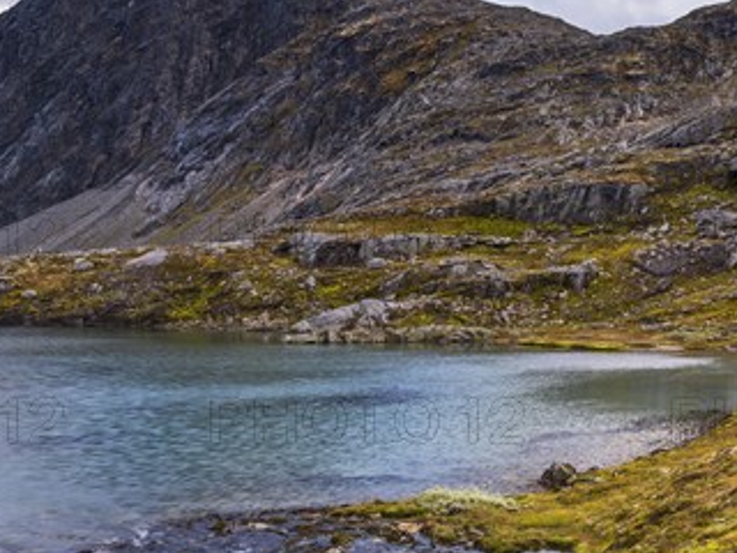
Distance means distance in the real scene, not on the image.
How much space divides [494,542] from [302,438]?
2351 cm

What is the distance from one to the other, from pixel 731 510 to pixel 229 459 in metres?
27.3

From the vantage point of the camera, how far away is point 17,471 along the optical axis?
46.5 metres

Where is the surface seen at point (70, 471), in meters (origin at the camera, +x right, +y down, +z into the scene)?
(-14.29, 9.43, 45.93)

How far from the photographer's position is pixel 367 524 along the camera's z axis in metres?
33.6

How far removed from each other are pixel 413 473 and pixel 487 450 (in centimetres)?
660

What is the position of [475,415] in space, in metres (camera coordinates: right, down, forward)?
(6.83, 8.92, 59.40)

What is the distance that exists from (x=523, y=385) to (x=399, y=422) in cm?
1982

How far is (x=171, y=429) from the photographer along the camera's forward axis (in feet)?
186

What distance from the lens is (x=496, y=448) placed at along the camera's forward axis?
48.7 meters

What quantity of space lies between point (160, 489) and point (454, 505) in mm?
13693

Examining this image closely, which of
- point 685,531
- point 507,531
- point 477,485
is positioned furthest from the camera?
point 477,485

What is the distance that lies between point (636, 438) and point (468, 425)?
1036 centimetres

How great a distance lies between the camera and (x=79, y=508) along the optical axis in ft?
126

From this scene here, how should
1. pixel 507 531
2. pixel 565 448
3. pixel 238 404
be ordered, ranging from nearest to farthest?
pixel 507 531 < pixel 565 448 < pixel 238 404

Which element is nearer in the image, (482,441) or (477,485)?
(477,485)

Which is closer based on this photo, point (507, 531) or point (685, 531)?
point (685, 531)

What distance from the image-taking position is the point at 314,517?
115 ft

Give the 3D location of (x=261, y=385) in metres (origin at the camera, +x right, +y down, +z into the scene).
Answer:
(-8.65, 9.00, 77.20)

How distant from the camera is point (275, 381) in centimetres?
8022

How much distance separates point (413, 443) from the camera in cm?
5046

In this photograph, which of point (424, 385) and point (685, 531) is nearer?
point (685, 531)

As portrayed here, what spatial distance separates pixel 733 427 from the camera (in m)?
43.8
